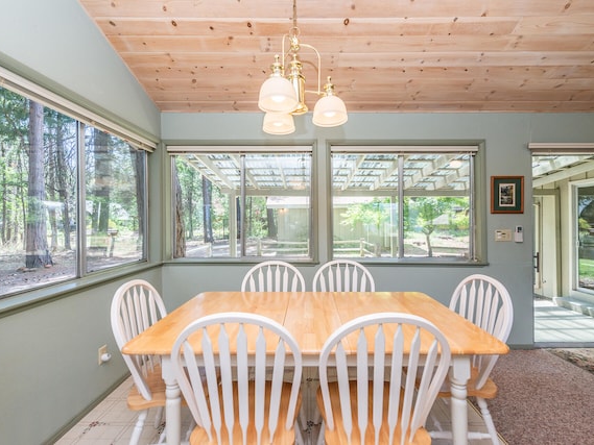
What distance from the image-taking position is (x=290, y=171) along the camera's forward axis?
315 cm

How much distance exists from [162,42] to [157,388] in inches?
91.9

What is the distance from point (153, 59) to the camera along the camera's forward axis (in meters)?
2.41

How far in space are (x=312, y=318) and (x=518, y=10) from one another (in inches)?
95.5

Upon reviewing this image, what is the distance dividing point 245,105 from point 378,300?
7.22 feet

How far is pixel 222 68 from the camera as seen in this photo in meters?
2.48

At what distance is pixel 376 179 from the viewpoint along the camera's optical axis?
3105mm

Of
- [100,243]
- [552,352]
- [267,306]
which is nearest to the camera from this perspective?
[267,306]

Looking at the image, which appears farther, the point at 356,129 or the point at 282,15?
the point at 356,129

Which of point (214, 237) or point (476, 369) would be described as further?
point (214, 237)

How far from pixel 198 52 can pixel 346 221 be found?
2.02 meters

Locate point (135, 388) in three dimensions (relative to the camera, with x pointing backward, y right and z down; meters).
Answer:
(-1.51, -0.81, 0.84)

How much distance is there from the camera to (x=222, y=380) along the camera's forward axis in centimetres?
105

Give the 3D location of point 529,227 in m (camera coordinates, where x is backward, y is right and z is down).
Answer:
(-2.88, 2.34, 0.05)

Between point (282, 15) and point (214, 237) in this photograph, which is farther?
point (214, 237)

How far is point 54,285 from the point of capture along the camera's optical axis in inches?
73.9

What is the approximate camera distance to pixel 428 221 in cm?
309

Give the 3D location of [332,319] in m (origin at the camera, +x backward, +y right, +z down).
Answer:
(-1.57, 0.19, 0.52)

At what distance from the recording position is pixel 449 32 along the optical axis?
210 cm

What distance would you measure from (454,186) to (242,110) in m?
2.33

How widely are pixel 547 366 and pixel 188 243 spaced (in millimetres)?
3603

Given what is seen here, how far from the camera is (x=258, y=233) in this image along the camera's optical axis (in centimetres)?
319

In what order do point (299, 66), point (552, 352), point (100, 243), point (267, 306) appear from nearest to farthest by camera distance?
point (299, 66), point (267, 306), point (100, 243), point (552, 352)
